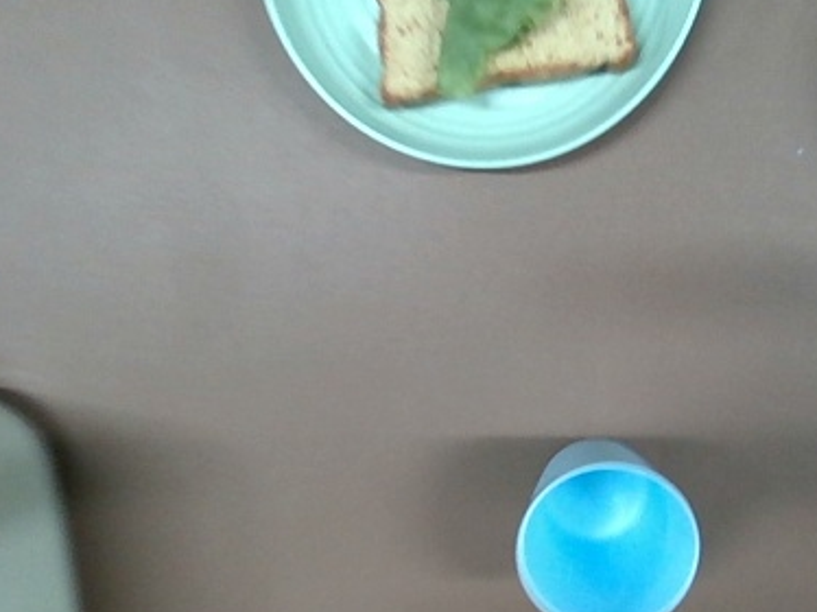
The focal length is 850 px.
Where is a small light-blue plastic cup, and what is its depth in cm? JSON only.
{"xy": [608, 536], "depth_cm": 44.2}
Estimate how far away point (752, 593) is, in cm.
45.1
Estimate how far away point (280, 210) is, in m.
0.413
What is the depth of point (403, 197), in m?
0.411
